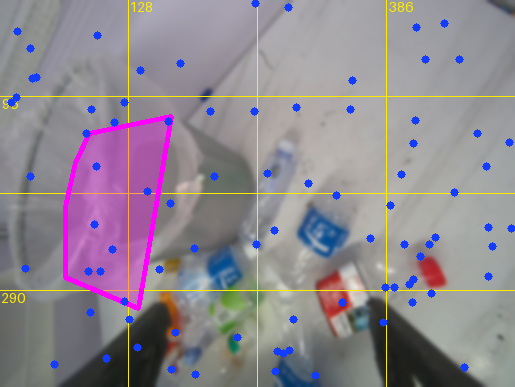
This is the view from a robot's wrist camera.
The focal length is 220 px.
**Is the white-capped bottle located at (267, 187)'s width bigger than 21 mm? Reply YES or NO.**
YES

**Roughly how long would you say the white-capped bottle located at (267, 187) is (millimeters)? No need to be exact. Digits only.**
185

